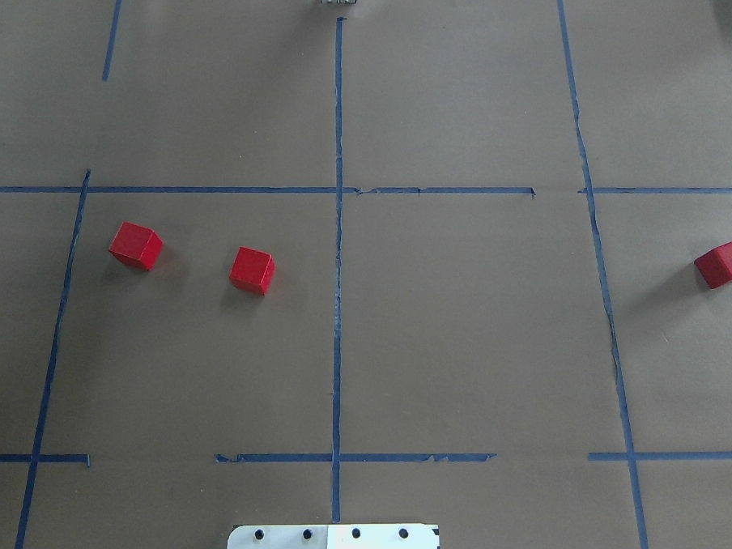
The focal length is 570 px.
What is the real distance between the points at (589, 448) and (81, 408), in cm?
69.2
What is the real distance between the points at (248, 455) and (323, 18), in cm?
74.9
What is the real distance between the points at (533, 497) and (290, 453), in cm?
32.4
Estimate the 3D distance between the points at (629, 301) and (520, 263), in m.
0.166
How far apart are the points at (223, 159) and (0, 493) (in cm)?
56.0
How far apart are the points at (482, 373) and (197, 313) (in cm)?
41.8
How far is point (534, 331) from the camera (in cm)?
82.0
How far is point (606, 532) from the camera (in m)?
0.729
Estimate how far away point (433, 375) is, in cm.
79.5
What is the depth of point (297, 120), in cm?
93.9
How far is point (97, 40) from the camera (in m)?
0.992
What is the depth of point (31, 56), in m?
0.983
